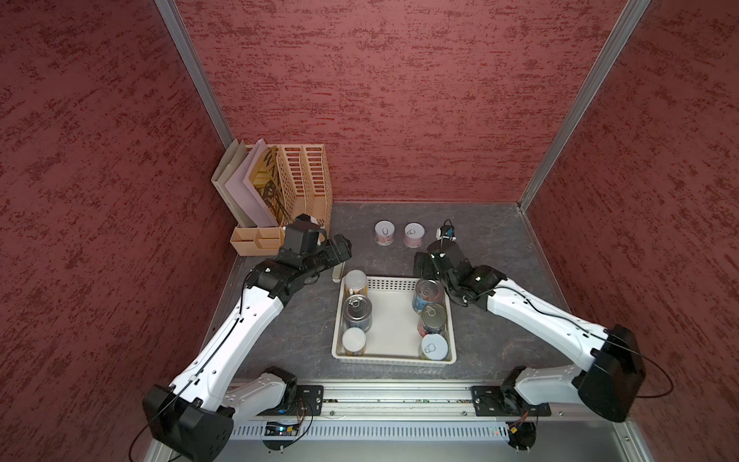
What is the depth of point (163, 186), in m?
0.72
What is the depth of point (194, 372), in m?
0.40
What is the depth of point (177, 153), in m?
0.78
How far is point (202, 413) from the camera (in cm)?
36.8
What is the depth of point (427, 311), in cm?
80.9
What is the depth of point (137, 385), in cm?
65.1
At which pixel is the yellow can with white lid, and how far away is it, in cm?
(355, 280), 83.2 cm
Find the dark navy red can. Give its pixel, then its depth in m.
(433, 319), 0.801 m
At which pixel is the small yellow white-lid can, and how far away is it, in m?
(353, 340), 0.789 m
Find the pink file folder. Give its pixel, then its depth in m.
(237, 186), 0.895 m
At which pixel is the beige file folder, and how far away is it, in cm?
(241, 218), 99.1 cm
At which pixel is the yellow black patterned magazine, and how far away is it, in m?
(266, 176), 1.015 m
